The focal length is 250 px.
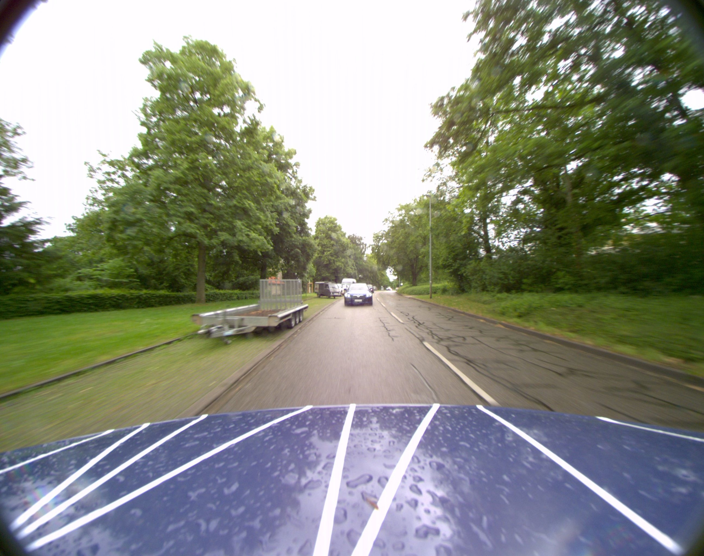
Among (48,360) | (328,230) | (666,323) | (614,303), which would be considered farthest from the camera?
(328,230)

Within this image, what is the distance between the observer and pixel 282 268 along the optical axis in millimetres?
26258

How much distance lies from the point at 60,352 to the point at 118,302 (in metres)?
14.9

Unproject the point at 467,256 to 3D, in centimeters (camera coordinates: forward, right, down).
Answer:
(1898, 871, -185)

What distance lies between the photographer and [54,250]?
14.9m

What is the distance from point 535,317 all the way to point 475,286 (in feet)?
29.6

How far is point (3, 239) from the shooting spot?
36.1 feet

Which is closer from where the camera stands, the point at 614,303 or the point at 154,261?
the point at 614,303

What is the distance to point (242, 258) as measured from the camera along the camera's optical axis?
74.4ft

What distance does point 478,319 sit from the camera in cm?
1035

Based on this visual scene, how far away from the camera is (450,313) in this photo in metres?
13.2

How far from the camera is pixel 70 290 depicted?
1506 cm

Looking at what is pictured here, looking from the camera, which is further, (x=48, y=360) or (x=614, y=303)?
(x=614, y=303)

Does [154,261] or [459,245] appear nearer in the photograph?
[459,245]

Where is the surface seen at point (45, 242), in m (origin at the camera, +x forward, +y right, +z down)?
(13.93, -17.34, -2.16)

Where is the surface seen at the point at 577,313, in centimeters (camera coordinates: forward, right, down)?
(731, 663, 98)

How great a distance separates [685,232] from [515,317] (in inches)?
207

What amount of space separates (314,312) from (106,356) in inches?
345

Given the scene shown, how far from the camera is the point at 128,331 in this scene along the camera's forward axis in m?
7.19

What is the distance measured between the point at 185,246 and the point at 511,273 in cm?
1993

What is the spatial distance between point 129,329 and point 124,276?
746 inches

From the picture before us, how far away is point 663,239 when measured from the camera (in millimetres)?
9200

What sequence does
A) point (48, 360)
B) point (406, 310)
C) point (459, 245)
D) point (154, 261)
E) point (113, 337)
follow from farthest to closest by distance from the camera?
point (154, 261)
point (459, 245)
point (406, 310)
point (113, 337)
point (48, 360)
